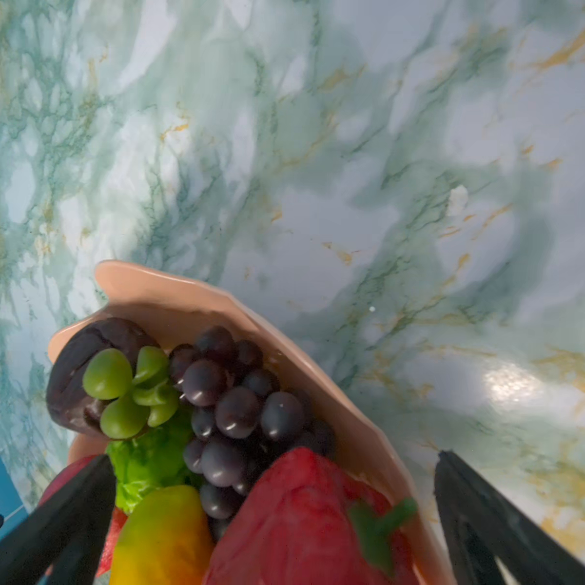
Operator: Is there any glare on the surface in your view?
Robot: Yes, there is a bright patch of reflected light on the right side of the surface.
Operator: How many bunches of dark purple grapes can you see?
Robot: There is one bunch of dark purple grapes.
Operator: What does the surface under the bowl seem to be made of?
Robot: It looks like polished marble or a marble-patterned material.
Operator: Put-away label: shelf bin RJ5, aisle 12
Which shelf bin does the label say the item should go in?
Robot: Shelf bin RJ5.
